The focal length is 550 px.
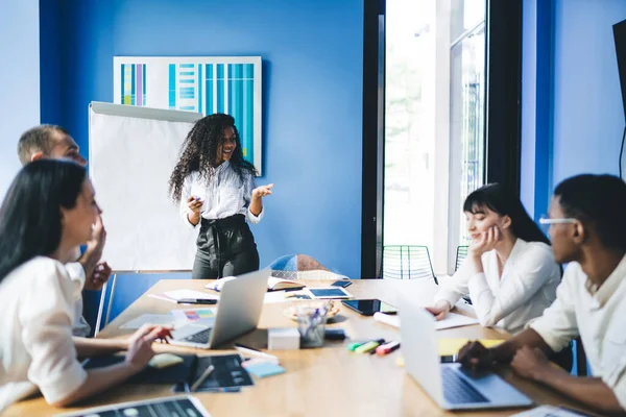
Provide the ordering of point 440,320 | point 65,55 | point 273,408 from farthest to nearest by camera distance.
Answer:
point 65,55 > point 440,320 > point 273,408

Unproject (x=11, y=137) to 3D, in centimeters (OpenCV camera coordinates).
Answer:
(-189, -45, 348)

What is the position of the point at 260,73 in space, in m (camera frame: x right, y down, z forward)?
(-0.36, -0.92, 3.74)

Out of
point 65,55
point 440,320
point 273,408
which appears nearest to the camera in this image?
point 273,408

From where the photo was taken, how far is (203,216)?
319 centimetres

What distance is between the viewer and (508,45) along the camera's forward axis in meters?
3.87

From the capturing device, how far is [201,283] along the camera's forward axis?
2727mm

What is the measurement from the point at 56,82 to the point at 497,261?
3078mm

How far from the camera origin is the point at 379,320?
6.41ft

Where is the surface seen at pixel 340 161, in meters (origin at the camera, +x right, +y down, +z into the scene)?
(0.19, -0.33, 3.82)

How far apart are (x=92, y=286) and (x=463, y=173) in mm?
2900

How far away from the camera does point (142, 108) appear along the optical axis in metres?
3.50

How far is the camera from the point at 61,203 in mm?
1269

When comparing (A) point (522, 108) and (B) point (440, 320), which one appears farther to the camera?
(A) point (522, 108)

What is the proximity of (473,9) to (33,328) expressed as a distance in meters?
3.82

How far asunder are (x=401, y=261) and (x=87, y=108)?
253cm

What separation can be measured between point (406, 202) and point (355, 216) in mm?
464

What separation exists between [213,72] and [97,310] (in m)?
1.85

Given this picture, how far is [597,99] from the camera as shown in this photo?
3.05 m

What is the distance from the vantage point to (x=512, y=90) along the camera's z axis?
3.88 m

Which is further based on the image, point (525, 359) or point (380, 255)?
point (380, 255)

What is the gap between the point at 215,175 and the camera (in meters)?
3.23

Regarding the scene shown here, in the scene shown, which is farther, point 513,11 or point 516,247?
point 513,11
